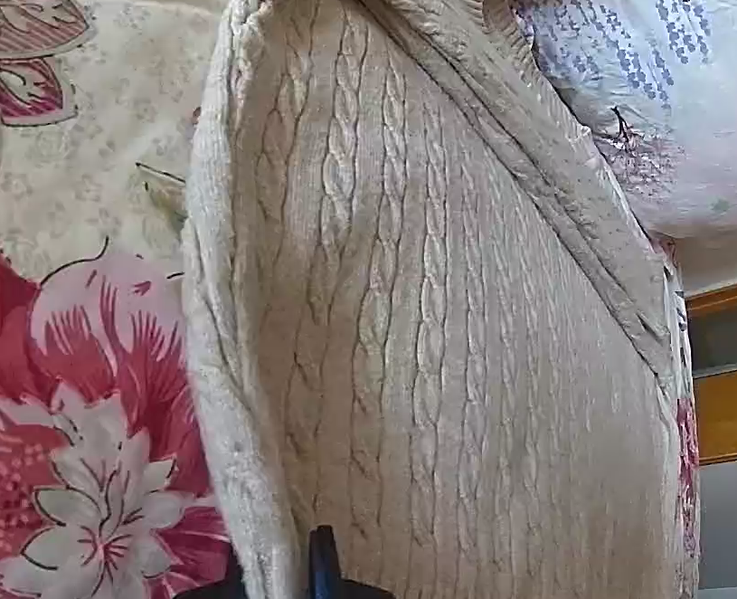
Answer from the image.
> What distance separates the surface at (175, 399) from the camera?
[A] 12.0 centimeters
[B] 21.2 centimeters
A
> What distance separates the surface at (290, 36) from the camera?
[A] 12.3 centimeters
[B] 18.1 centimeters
B
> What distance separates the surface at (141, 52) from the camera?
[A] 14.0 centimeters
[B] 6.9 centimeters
A
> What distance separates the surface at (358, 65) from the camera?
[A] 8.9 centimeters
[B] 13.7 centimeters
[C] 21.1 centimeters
C
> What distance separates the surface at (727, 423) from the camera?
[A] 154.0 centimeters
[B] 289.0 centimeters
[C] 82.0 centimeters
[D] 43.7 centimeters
A
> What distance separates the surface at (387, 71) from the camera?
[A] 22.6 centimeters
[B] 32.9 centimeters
A
